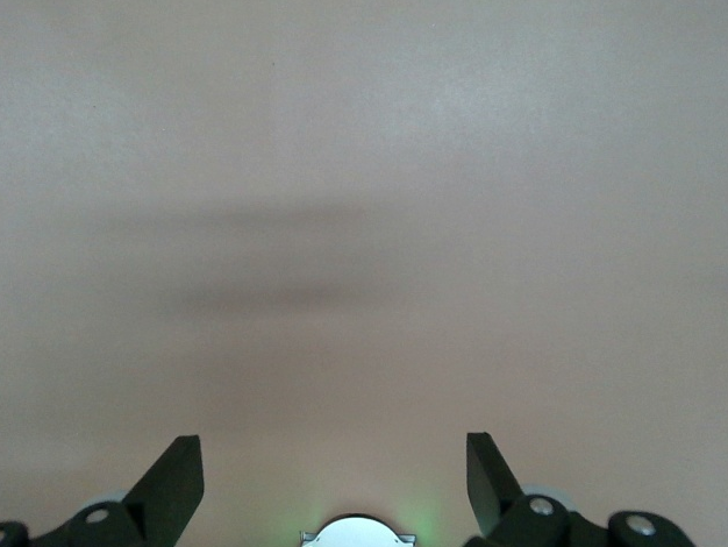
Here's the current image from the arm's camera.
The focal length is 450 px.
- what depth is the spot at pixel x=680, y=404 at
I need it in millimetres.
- 643 mm
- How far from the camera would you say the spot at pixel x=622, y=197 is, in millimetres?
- 567 mm
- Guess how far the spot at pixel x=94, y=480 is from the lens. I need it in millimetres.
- 730 mm
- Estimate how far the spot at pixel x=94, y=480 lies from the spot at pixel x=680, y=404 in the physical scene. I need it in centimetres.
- 92 cm
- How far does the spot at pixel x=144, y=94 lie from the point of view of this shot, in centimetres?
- 56 cm
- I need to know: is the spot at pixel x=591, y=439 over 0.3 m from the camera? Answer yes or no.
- yes
